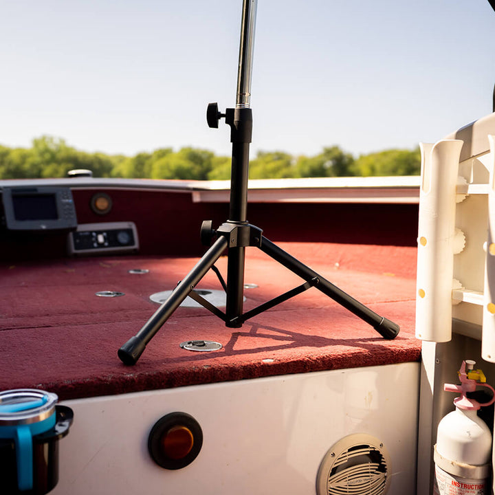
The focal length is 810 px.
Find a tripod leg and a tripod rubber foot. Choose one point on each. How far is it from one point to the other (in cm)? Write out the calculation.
Tripod leg: pixel (332, 290), depth ≈ 160.0 cm
Tripod rubber foot: pixel (131, 350), depth ≈ 138.1 cm
Difference in the image plane ≈ 37.7 cm
Depth difference = 160.0 - 138.1 = 21.9 cm
Straight-line distance = √(difference in the image plane² + depth difference²) = √(37.7² + 21.9²) = 43.6 cm
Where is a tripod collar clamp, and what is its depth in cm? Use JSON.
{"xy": [240, 234], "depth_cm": 159.8}
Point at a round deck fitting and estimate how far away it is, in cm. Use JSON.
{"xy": [201, 346], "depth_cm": 152.6}
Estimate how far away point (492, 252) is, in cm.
128.1
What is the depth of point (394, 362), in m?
1.535
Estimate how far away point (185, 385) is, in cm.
137.5
